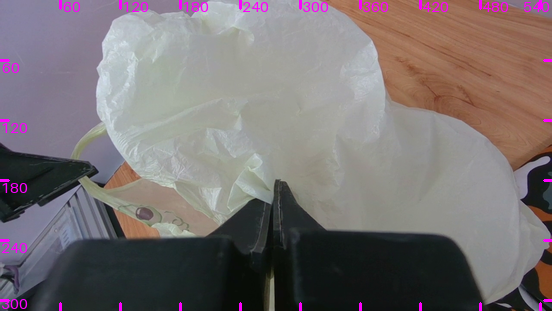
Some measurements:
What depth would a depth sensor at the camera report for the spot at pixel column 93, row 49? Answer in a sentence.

The camera is 50.9cm from the spot at pixel column 93, row 49.

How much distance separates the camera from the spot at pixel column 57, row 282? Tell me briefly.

3.1cm, roughly.

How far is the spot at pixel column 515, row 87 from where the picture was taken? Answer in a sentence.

That's 34.2cm.

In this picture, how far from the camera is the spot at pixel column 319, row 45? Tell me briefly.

17.0cm.

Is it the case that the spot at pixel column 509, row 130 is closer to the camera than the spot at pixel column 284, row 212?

no

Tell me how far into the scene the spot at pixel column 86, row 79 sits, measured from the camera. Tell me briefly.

Maybe 53.4cm.

